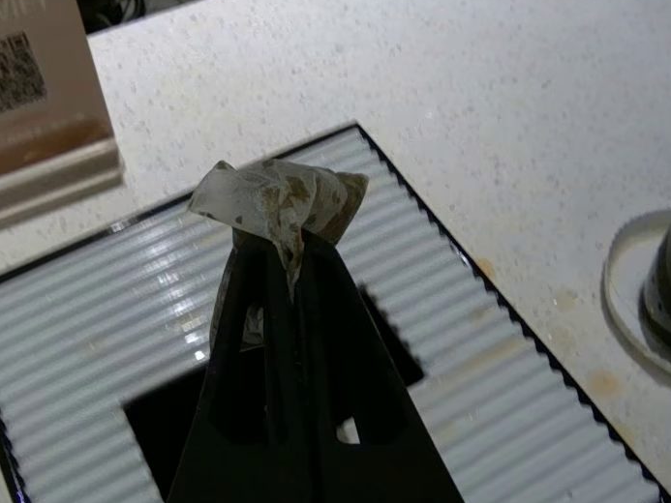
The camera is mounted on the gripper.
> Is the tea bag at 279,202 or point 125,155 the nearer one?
the tea bag at 279,202
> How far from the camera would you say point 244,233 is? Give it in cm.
12.1 cm
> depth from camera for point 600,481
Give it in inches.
5.9 in
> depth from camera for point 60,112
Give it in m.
0.340 m
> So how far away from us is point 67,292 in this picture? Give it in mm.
158 mm
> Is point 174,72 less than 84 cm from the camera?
yes
